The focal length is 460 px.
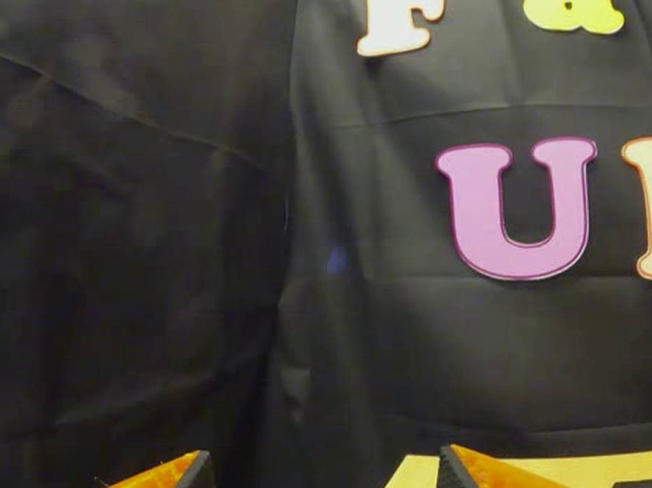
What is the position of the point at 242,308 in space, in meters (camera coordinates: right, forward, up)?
(-0.140, 0.734, -0.124)

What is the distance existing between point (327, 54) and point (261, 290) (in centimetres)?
67.2

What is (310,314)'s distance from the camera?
940mm

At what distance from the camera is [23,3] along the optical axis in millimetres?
300

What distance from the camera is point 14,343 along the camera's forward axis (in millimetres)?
308

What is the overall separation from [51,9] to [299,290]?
2.478 ft

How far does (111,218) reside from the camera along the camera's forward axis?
0.449 meters

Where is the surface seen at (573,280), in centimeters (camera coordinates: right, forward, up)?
(46.5, 74.3, -7.9)

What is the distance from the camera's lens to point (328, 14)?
3.304 ft

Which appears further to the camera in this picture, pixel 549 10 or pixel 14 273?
pixel 549 10

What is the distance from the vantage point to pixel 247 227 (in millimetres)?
762

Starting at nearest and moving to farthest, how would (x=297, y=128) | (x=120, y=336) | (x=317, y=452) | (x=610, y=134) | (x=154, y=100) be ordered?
(x=120, y=336) → (x=154, y=100) → (x=610, y=134) → (x=317, y=452) → (x=297, y=128)

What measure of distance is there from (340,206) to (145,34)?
0.598 meters

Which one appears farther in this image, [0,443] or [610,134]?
[610,134]

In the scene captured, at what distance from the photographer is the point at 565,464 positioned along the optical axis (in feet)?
1.746

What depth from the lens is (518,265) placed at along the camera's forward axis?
79.7 centimetres

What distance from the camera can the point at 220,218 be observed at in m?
0.677

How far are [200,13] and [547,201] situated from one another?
28.80 inches

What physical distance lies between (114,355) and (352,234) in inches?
24.85

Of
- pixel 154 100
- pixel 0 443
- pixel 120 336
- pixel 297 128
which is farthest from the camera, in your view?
pixel 297 128

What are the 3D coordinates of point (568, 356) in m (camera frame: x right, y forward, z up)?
(0.460, 0.734, -0.244)

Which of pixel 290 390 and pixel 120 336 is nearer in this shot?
pixel 120 336

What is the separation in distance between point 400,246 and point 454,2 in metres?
0.666
